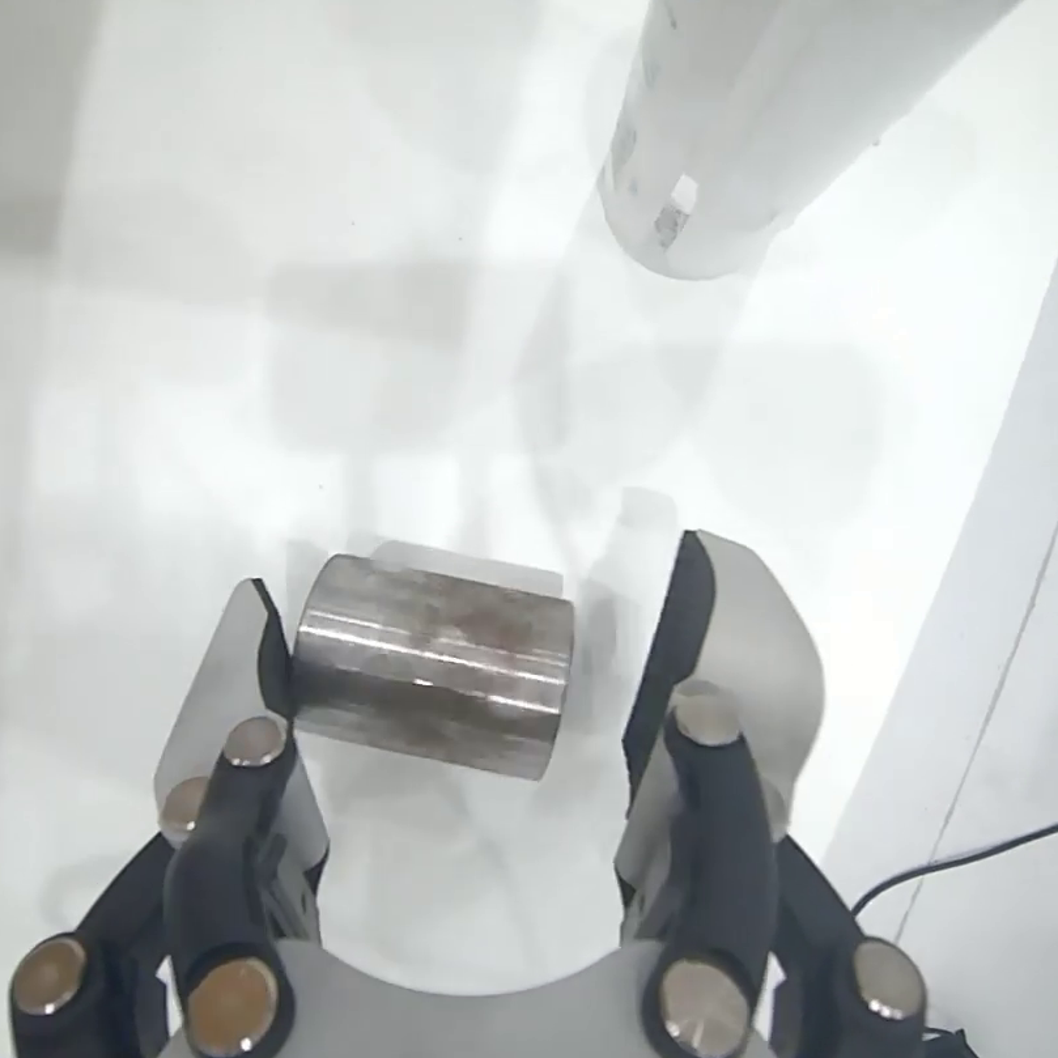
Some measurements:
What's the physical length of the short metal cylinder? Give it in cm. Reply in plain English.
From one end to the other, the short metal cylinder is roughly 4.9 cm.
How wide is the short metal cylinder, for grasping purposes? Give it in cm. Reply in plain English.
The breadth of the short metal cylinder is about 3.4 cm.
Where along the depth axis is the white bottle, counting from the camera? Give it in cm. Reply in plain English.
In this image, the depth of the white bottle is roughly 7.1 cm.
